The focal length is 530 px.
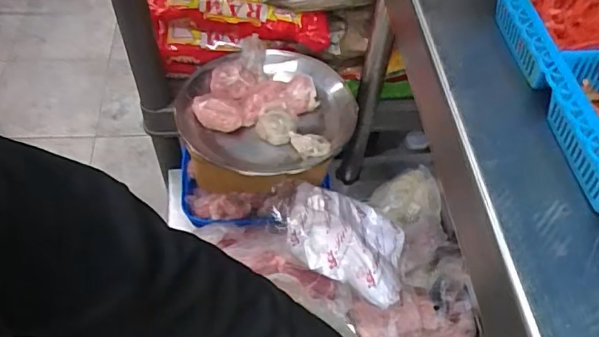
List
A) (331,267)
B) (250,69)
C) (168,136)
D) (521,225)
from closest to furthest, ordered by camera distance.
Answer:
1. (521,225)
2. (331,267)
3. (250,69)
4. (168,136)

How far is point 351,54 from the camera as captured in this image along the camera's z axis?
755 millimetres

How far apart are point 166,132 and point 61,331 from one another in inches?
18.13

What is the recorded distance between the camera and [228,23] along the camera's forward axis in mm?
771

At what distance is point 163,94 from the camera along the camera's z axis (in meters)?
0.82

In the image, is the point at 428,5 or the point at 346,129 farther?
the point at 346,129

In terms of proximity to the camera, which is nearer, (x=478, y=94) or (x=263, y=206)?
(x=478, y=94)

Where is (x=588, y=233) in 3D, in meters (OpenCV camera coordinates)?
(0.164, 0.037, 0.302)

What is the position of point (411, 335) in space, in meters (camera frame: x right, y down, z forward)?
(0.145, 0.215, 0.686)

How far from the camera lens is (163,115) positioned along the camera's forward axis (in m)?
0.80

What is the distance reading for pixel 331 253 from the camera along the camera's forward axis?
0.62 meters

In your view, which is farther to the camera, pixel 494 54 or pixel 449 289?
pixel 449 289

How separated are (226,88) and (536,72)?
429 millimetres

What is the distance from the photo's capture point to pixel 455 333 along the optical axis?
68.8cm

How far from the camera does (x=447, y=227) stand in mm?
792

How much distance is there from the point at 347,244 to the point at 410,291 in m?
0.15

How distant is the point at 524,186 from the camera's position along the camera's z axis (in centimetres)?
31.7

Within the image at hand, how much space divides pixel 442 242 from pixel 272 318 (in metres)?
0.39

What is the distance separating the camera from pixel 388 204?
0.74 m

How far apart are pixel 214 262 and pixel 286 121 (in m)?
0.27

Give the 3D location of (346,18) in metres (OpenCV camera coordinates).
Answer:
(0.068, -0.216, 0.764)

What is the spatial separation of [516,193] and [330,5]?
0.50 m

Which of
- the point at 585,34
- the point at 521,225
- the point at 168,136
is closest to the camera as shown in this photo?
the point at 521,225
